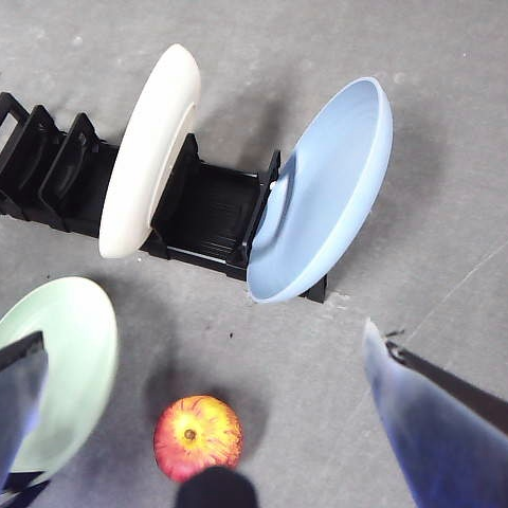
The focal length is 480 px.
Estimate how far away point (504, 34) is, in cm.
52.7
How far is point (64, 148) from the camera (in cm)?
49.2
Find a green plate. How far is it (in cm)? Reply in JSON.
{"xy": [58, 365], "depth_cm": 48.0}
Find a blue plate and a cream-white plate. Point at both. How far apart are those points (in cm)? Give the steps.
Blue plate: at (323, 191), depth ≈ 41.0 cm
Cream-white plate: at (150, 148), depth ≈ 32.8 cm
Offset in the image plane ≈ 13.9 cm
Depth offset = 41.0 − 32.8 = 8.2 cm
Straight-line distance = √(offset in the image plane² + depth offset²) = √(13.9² + 8.2²) = 16.1 cm
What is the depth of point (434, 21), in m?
0.552
